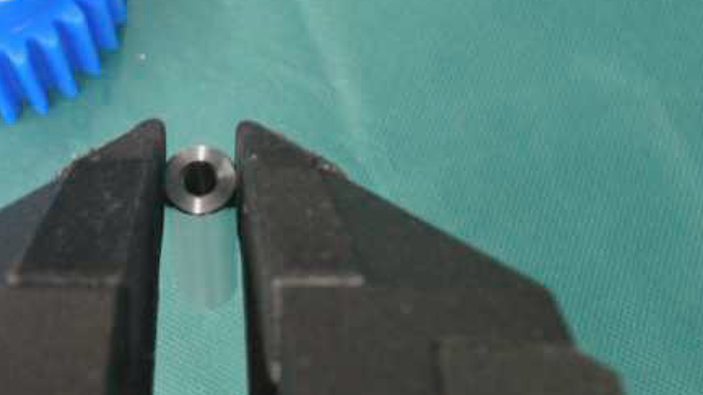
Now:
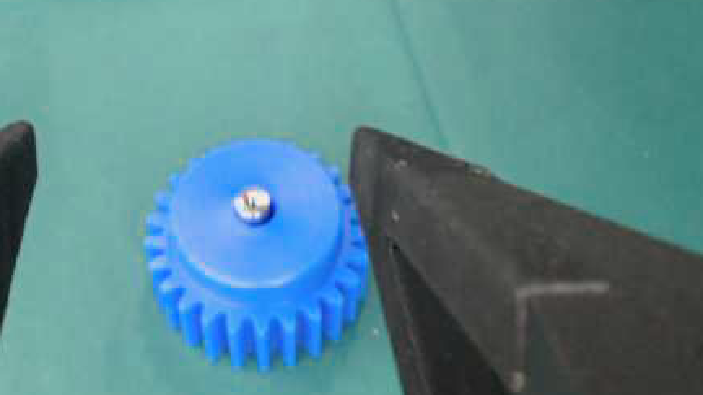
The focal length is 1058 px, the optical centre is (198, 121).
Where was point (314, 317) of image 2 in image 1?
[50, 44]
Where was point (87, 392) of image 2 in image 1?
out of view
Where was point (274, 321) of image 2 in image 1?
[0, 55]
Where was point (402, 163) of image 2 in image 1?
on the gripper
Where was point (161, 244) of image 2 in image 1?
out of view
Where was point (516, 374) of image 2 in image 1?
on the gripper
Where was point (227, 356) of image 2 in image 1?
out of view
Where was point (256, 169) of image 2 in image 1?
out of view
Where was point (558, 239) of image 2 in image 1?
on the gripper
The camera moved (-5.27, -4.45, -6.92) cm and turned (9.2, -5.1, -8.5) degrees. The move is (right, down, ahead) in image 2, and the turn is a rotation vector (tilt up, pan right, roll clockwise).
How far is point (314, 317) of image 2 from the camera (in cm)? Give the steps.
In image 1: (50, 44)
Lens distortion: small
Corrected for the turn = (50, 44) rotated by (-9.2, 5.1, 8.5) degrees = (145, 200)
Shift in x = 145 - 314 = -169 px
Pixels from centre = 145 - 198 = -53 px
Depth = (focal length * move right - pixels from centre * move ahead) / shift = (1058 * (-5.27) - (-53) * (-6.92)) / (-169) = (-5575.66 - 366.76) / (-169) = -5942.42 / (-169) = 35.2 cm
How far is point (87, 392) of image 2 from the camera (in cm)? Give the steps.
In image 1: out of view, so can't triangulate
Estimated depth ≈ 37.0 cm
